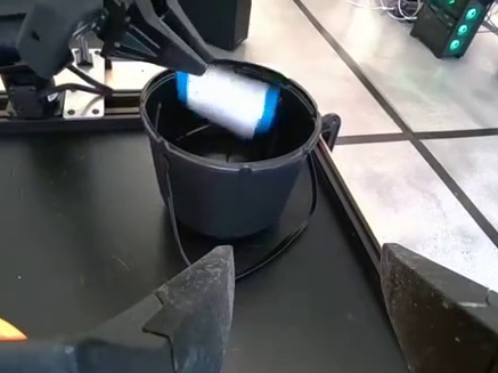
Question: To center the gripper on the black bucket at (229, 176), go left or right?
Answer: left

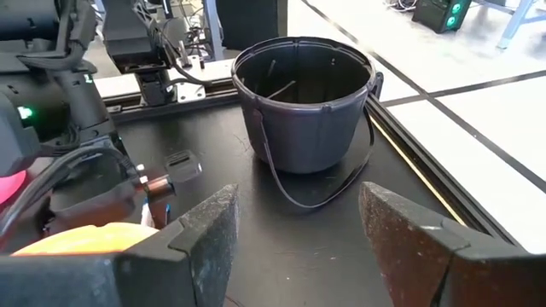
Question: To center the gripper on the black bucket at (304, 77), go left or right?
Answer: right

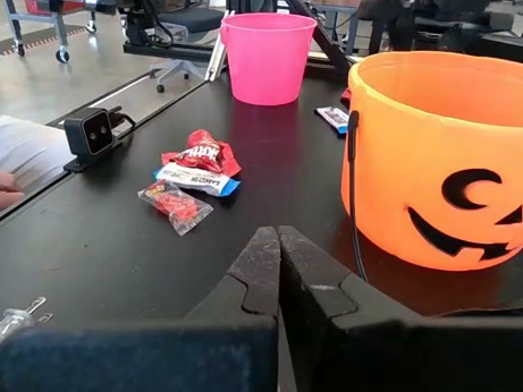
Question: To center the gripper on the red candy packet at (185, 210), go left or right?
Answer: left

